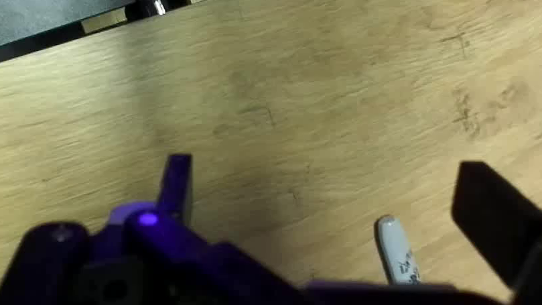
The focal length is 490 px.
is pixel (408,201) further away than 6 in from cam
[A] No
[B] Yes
[B] Yes
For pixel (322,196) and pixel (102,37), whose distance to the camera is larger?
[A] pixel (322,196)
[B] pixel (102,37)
[A] pixel (322,196)
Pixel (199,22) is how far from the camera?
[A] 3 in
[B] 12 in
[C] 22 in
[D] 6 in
[B] 12 in
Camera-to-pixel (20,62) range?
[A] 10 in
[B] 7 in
[A] 10 in
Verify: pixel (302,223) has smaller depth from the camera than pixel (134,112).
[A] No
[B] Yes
[A] No
